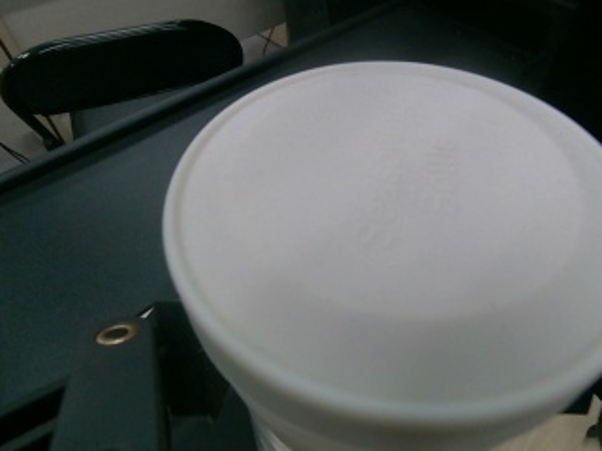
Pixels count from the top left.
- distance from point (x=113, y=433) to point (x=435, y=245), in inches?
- about 2 inches
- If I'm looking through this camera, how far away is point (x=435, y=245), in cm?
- about 7 centimetres
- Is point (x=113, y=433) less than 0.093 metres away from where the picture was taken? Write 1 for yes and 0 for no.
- 1
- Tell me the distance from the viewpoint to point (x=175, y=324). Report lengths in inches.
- about 4 inches
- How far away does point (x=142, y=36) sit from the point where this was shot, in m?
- about 0.71 metres
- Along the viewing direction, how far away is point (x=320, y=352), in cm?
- about 6 centimetres
